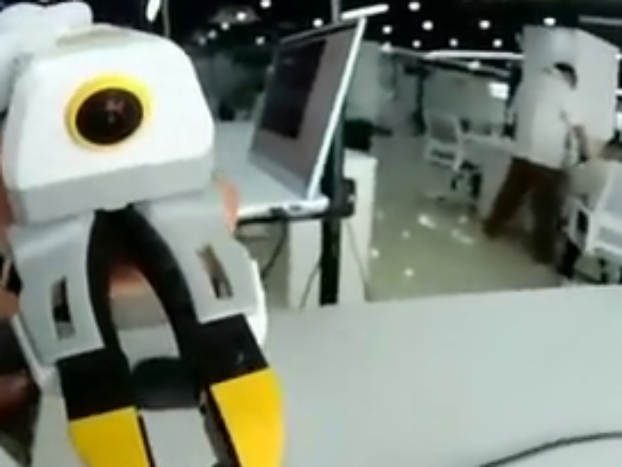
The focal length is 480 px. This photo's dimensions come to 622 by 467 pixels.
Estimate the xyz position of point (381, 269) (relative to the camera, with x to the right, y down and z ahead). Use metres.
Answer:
(0.439, 0.212, 2.999)

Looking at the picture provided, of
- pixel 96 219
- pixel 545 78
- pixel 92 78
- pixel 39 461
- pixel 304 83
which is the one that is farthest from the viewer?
pixel 545 78

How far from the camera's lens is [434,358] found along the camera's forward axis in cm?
55.3

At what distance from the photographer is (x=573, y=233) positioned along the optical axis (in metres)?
2.702

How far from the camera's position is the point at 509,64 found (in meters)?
4.883

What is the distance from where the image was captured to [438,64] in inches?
205.52

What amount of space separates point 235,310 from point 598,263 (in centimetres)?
309.6

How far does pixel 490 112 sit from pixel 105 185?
5.468 m

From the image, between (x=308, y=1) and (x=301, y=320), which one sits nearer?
(x=301, y=320)

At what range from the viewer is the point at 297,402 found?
1.490ft

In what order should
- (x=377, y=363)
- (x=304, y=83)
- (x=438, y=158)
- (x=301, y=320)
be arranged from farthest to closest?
(x=438, y=158)
(x=304, y=83)
(x=301, y=320)
(x=377, y=363)

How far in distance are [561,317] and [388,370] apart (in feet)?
1.244

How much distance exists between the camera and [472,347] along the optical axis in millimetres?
591

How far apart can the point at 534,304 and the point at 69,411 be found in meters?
0.774

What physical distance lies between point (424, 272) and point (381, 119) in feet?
9.678

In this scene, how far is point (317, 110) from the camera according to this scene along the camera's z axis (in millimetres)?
637

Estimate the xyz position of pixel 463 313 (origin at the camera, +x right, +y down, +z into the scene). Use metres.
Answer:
(0.226, 0.105, 0.683)

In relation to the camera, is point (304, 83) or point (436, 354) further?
point (304, 83)

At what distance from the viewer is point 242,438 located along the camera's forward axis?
128 millimetres

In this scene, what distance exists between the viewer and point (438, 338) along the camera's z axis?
1.980ft

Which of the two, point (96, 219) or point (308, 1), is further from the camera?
point (308, 1)

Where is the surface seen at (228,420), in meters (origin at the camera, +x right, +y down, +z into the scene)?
(-0.023, 0.054, 0.131)

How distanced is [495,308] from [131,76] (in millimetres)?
683
